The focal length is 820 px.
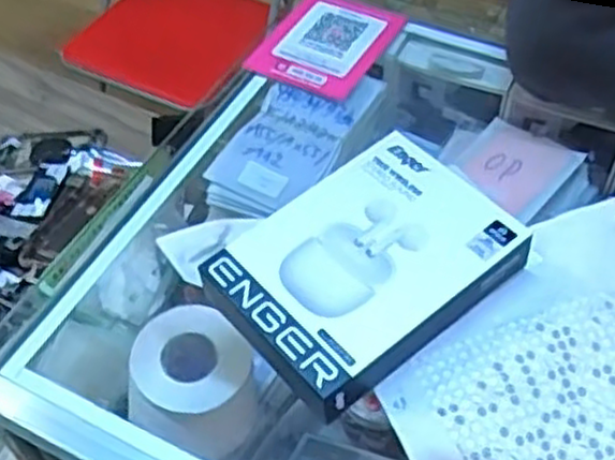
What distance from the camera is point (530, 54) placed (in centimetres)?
63.5

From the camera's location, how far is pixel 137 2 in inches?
72.08

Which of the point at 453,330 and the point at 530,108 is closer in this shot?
the point at 453,330

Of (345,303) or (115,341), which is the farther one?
(115,341)

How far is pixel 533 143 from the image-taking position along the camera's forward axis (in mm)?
675

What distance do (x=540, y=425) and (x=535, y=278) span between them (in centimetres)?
9.2

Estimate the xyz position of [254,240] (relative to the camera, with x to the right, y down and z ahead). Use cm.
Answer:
(-3.1, 0.6, 48.2)

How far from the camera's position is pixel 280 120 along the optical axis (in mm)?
655

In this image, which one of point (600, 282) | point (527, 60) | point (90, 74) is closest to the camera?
point (600, 282)

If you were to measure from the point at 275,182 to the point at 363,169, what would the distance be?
0.13 m

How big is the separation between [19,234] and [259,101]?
41.3 centimetres

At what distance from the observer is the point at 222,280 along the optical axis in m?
0.47

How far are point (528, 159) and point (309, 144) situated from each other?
17.7cm

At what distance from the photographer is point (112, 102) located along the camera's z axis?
47.03 inches

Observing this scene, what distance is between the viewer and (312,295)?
17.88 inches

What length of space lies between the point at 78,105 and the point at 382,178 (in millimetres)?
761

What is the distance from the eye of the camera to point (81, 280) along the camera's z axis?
564mm

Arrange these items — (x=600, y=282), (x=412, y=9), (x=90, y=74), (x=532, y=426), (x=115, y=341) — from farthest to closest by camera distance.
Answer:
(x=412, y=9) → (x=90, y=74) → (x=115, y=341) → (x=600, y=282) → (x=532, y=426)

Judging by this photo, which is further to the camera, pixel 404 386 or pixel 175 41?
pixel 175 41

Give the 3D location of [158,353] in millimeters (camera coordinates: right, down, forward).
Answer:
(-119, 98, 645)

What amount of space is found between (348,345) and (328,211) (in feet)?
0.30

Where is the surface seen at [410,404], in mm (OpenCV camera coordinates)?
(56, 95, 443)

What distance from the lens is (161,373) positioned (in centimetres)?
63.2
